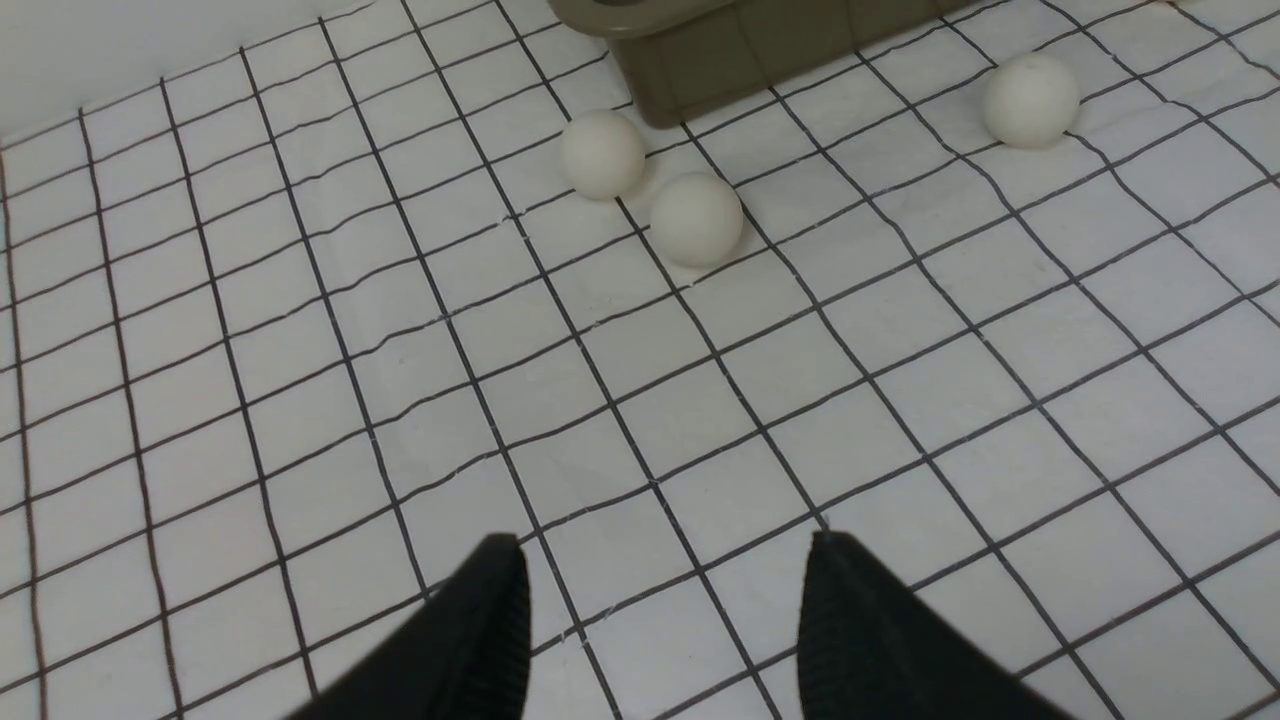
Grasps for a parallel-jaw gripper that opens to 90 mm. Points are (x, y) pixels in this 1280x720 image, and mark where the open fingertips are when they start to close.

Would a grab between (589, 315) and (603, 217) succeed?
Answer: No

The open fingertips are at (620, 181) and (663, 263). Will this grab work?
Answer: No

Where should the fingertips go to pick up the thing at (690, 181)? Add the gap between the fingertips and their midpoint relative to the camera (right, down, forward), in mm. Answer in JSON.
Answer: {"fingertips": [[631, 243], [764, 225]], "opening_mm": 60, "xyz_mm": [24, -62, 402]}

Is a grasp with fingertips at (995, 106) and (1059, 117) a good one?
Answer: No

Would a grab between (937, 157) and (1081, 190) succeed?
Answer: No

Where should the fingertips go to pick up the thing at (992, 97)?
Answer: [[958, 99], [1099, 124]]

